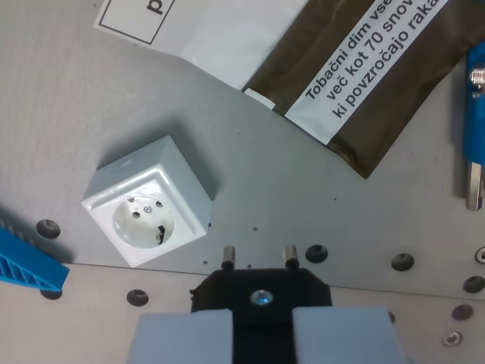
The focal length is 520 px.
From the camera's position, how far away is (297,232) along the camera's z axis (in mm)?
415

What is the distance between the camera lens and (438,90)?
1.192 ft

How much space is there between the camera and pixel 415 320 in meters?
0.46

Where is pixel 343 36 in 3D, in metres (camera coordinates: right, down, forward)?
(0.065, -0.094, 0.339)

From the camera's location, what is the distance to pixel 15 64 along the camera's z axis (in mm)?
356

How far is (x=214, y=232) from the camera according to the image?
16.35 inches

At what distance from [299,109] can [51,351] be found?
310 millimetres

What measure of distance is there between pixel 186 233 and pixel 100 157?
3.56 inches

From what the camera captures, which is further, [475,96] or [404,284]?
[404,284]

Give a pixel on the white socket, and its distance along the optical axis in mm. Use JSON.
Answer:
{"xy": [148, 202], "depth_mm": 364}

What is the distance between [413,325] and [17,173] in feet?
1.14

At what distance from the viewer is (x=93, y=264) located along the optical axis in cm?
43.0

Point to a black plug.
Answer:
(260, 295)

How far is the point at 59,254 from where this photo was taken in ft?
1.39

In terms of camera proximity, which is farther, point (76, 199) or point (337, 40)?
point (76, 199)

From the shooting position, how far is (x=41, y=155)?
1.263ft

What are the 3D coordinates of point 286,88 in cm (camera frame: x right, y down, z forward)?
(3.0, -6.3, 35.7)

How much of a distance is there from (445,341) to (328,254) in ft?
0.48

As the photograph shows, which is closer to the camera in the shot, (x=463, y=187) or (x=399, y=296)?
(x=463, y=187)
